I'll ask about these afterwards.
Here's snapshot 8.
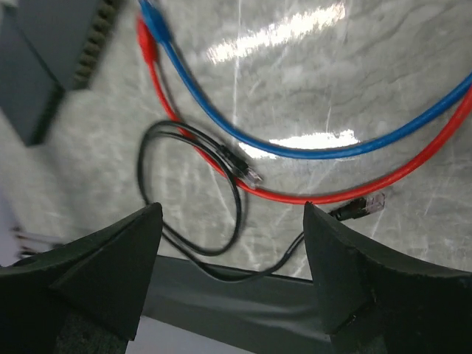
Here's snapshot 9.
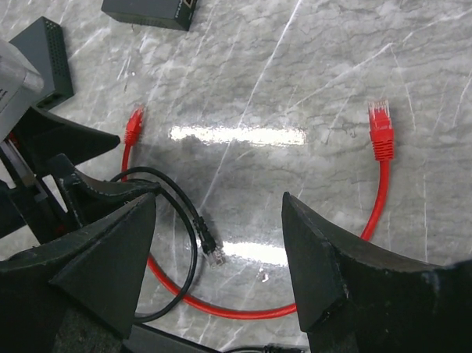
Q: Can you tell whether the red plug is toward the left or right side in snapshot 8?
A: left
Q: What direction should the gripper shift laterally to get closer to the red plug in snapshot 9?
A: right
